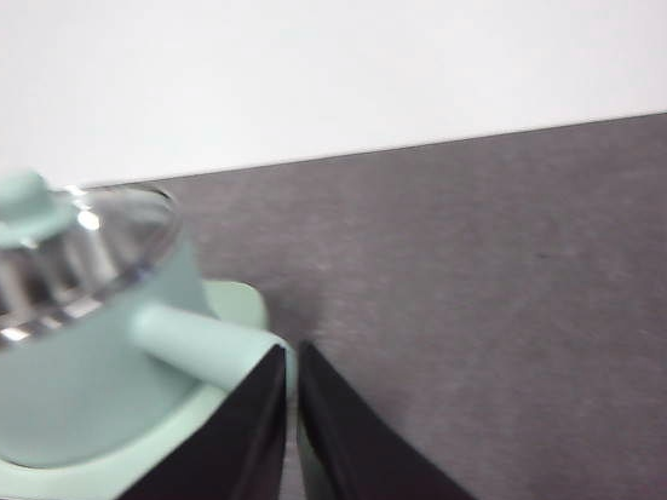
distance gripper fingertips→the lid in inches? Roughly is fine.
Straight-line range from the fingertips to the lid: 9 inches.
